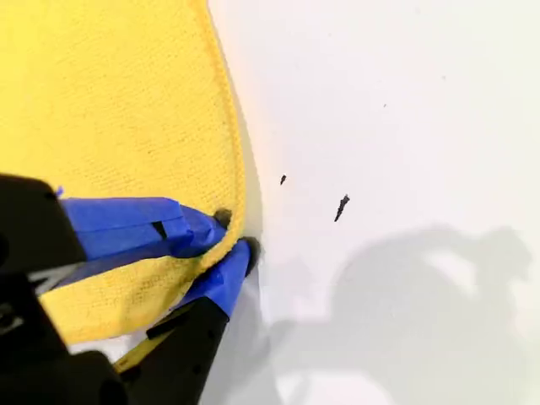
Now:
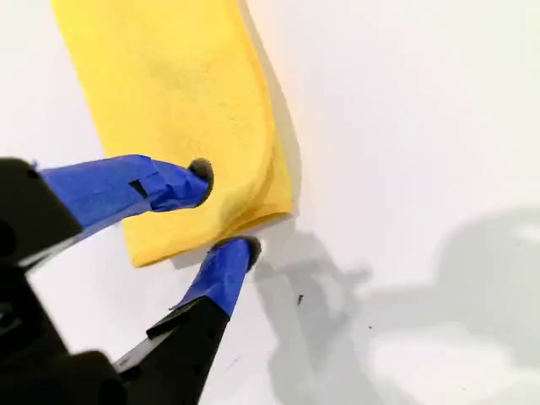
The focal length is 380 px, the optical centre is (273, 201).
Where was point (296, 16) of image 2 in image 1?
out of view
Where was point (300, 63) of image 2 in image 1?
out of view
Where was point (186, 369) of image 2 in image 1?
on the gripper
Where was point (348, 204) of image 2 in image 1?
out of view
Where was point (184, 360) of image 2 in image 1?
on the gripper
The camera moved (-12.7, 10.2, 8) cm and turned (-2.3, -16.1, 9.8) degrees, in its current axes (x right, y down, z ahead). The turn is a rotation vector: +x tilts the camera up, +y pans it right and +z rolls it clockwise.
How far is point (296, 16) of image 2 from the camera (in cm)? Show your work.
In image 1: out of view, so can't triangulate
Depth by eye ≈ 18.4 cm
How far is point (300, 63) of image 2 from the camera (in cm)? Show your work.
In image 1: out of view, so can't triangulate
Depth by eye ≈ 18.4 cm
